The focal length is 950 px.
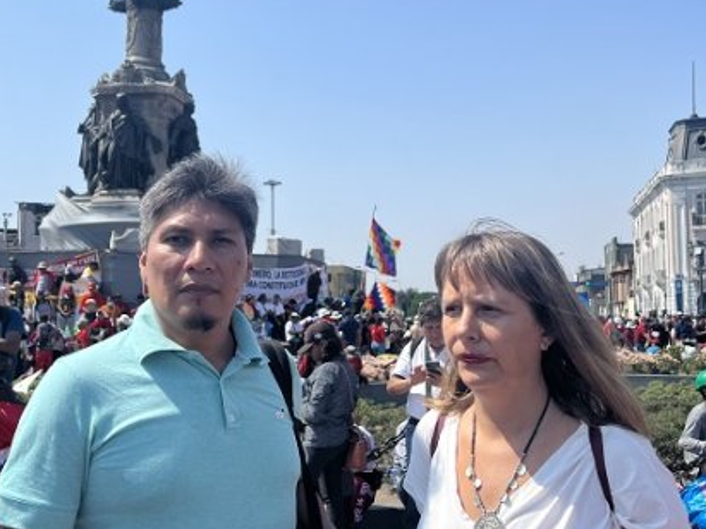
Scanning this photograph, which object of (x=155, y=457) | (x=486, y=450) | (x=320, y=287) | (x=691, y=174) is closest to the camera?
(x=155, y=457)

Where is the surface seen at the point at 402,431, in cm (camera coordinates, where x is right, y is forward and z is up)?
(40, 774, -136)

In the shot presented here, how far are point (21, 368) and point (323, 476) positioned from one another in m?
11.0

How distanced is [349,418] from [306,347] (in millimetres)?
1161

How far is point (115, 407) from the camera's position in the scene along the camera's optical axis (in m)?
2.13

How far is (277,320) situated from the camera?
2237 centimetres

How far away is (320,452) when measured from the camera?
22.0 ft

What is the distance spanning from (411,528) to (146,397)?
4.77 m

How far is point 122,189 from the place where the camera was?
103 feet

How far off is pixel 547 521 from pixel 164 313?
105 cm

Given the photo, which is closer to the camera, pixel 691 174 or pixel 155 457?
pixel 155 457

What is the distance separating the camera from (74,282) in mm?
24020

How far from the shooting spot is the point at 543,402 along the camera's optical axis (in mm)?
2467

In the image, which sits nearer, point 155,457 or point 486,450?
point 155,457

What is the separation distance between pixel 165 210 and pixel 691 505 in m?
6.53

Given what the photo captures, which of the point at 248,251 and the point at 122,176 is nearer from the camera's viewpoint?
the point at 248,251

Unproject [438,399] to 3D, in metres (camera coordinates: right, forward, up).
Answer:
(0.25, 2.81, -0.40)

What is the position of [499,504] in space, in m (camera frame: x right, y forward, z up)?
(0.36, 2.33, -0.59)

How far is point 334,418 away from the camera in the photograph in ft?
22.4

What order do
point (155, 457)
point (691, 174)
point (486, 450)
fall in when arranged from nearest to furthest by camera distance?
point (155, 457), point (486, 450), point (691, 174)

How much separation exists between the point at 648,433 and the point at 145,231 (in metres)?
1.40

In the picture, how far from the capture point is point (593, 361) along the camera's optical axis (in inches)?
95.6

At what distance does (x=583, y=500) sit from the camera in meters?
2.24
